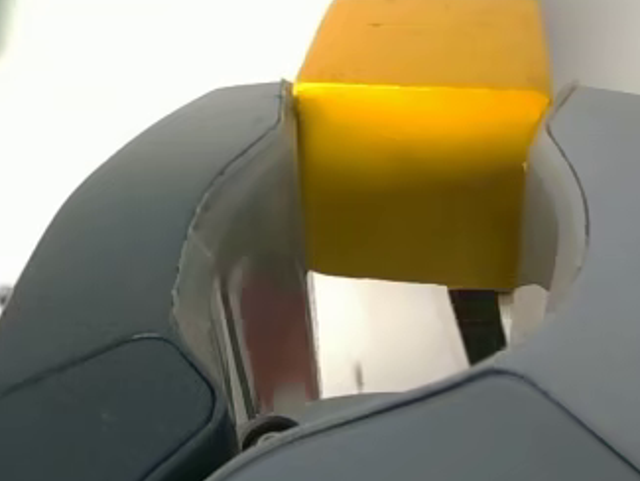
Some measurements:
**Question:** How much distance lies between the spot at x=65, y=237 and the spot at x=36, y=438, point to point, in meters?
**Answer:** 0.028

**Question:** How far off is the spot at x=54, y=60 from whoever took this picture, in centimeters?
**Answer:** 27.7

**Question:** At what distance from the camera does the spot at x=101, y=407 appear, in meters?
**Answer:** 0.071

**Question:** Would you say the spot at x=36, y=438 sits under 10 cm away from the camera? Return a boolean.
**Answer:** true

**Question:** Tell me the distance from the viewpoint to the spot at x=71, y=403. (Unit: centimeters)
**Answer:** 7.2

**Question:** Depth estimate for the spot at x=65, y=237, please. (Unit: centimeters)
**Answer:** 9.0

